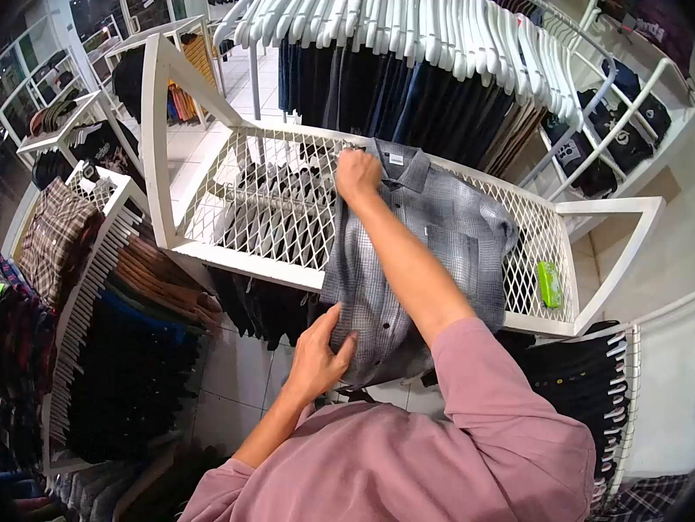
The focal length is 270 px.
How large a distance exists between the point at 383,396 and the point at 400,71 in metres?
1.754

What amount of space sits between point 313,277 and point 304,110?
49.79 inches

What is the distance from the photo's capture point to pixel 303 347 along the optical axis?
365mm

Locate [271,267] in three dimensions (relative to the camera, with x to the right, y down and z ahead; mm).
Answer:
(-132, 11, 455)

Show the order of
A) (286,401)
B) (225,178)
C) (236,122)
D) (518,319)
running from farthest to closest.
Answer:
(236,122), (225,178), (518,319), (286,401)

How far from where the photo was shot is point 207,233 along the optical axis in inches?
18.32

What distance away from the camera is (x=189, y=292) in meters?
0.856

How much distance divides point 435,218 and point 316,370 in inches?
14.22

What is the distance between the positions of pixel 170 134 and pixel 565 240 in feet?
9.608

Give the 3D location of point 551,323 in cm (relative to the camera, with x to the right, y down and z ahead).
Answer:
(47.0, 14.5, 47.2)

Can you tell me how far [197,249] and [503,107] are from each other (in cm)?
150.6

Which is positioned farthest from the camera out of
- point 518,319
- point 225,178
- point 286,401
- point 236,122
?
point 236,122

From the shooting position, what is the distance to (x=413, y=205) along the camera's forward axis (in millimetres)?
520

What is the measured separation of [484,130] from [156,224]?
1.567 m

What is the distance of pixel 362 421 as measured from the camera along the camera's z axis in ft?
1.171

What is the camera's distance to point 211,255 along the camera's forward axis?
449 millimetres

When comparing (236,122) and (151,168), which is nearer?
(151,168)

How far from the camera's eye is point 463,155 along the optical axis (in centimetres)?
142.0

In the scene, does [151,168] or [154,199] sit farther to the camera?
[154,199]

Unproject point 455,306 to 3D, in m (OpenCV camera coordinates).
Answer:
(0.135, 0.057, 0.314)

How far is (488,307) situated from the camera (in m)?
0.462

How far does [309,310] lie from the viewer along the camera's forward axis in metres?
0.604
